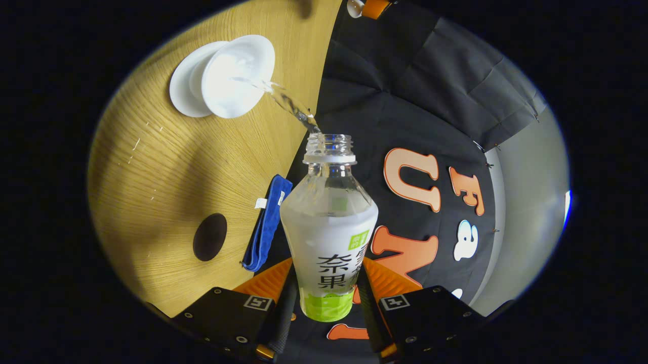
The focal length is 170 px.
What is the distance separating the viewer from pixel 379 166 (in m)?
0.652

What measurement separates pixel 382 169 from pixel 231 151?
578 millimetres

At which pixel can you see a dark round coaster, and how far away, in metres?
(209, 236), 0.202 metres

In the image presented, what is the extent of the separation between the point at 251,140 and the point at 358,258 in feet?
0.913

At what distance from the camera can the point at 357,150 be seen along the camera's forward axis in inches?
26.41

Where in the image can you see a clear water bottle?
[329, 227]

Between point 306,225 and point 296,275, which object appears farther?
point 296,275

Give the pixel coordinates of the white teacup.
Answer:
(234,72)

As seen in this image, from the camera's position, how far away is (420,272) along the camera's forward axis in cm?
49.3

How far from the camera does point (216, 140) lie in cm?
16.9

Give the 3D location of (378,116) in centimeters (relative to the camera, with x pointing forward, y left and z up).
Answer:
(71.0, -26.3, 39.0)

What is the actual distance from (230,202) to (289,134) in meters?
0.321

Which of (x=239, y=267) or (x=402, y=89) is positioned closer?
(x=239, y=267)

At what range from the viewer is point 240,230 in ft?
1.057

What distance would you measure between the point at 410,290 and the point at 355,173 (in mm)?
581

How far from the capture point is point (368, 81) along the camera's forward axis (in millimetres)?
658

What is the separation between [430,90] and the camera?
0.611 metres

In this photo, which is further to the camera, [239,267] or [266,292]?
[239,267]

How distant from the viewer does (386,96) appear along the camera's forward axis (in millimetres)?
710

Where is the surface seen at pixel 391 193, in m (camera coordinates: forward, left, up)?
(0.612, -0.262, -0.035)
